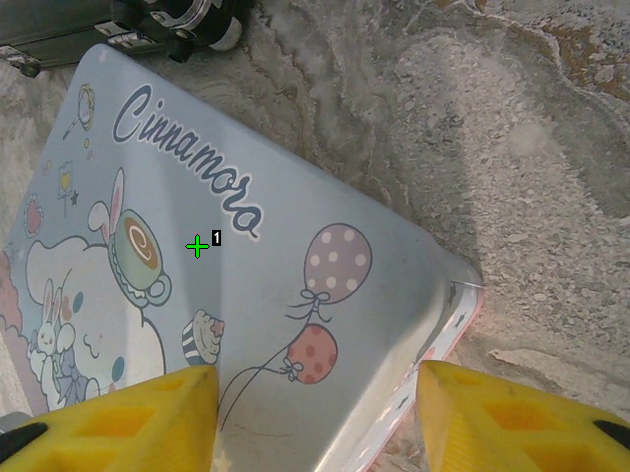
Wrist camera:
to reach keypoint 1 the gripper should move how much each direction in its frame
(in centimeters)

left by 3.4, up by 2.4 and forward by 2.6

